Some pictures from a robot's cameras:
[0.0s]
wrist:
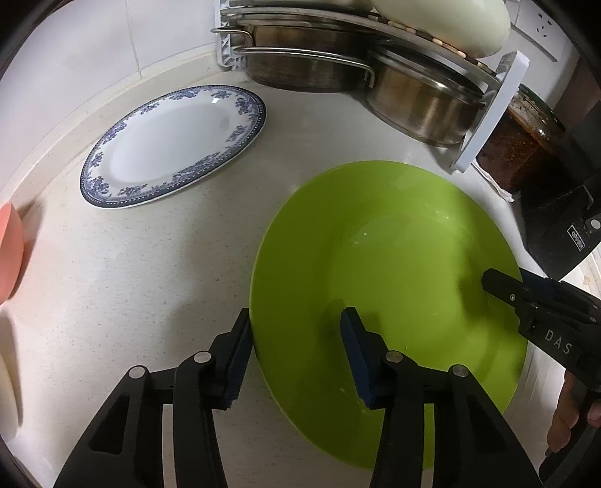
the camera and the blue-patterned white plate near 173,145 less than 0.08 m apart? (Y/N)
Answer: N
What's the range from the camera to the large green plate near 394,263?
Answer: ~0.139 m
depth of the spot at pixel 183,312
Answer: ~0.119 m
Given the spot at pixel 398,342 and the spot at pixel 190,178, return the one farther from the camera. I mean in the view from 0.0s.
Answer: the spot at pixel 190,178
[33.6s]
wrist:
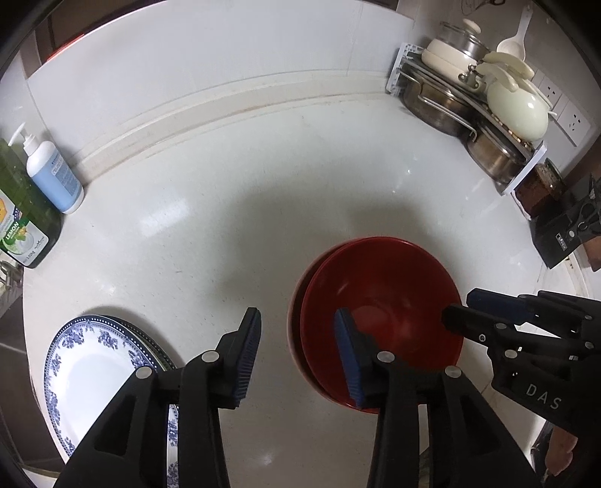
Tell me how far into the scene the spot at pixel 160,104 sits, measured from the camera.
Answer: ~0.252 m
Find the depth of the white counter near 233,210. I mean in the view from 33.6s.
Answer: ~0.246 m
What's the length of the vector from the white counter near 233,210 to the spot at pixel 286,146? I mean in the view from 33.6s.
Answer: ~0.132 m
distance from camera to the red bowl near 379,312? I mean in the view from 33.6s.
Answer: ~0.177 m
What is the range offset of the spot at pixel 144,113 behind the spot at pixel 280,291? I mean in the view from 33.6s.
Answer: ~0.034 m
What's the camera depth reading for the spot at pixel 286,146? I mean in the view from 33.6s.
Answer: ~0.302 m
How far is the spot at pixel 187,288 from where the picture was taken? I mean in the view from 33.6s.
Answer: ~0.203 m
